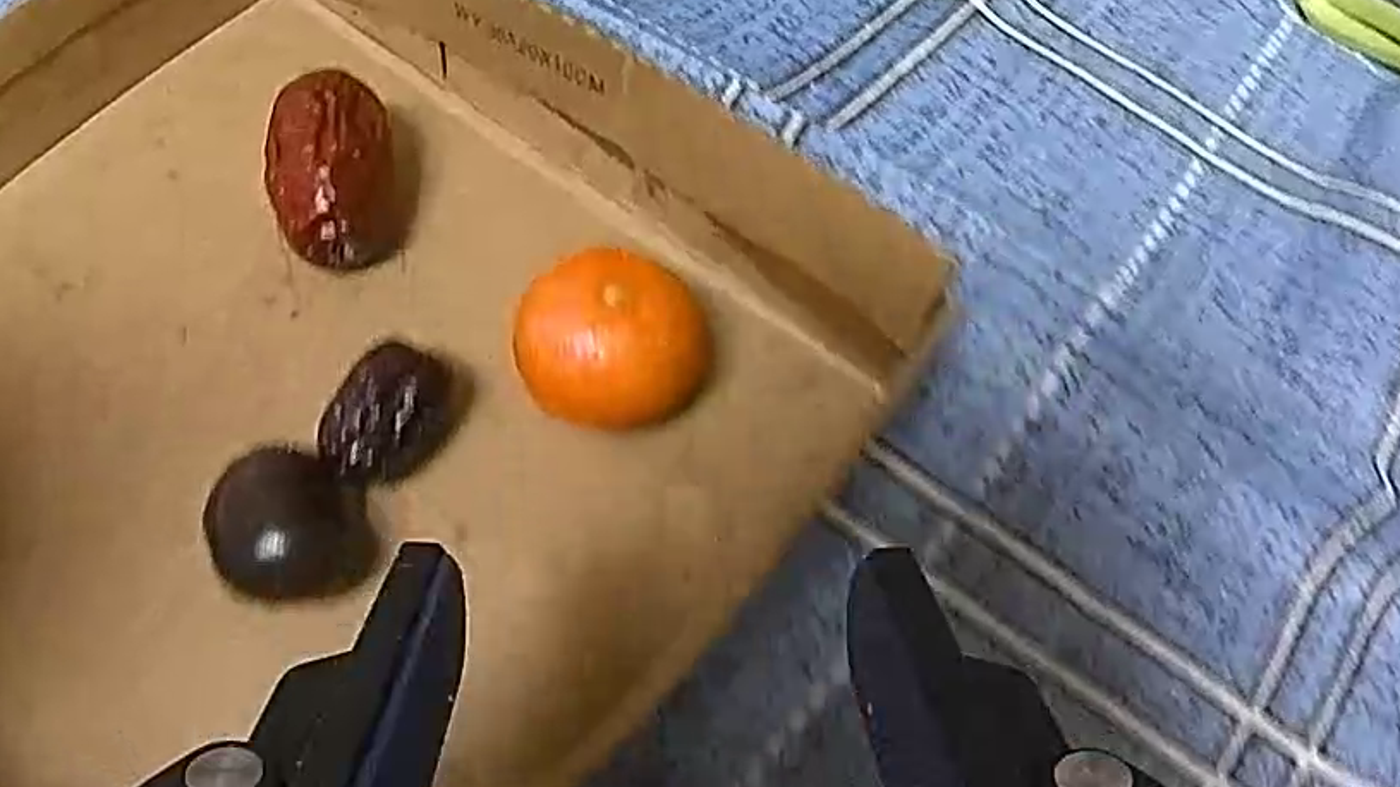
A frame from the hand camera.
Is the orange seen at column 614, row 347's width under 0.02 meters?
no
